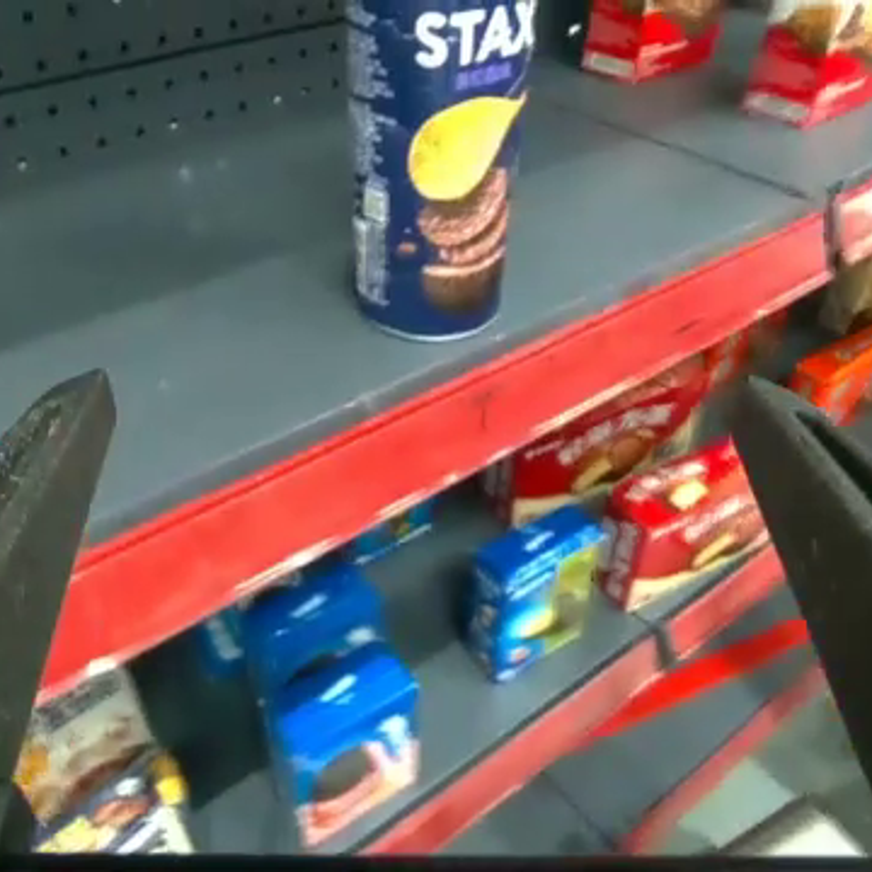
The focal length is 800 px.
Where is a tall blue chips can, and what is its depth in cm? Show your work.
Pixel: (432, 158)
Endpoints: (354, 169), (514, 169)
Size in pixels = 514 − 354 = 160 px
True size ≈ 5.9 cm
Depth = focal length × true size / size in pixels = 800 × 5.9 / 160 = 29.5 cm
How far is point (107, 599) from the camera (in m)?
0.253
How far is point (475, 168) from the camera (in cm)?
28.2
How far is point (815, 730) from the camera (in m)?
1.103
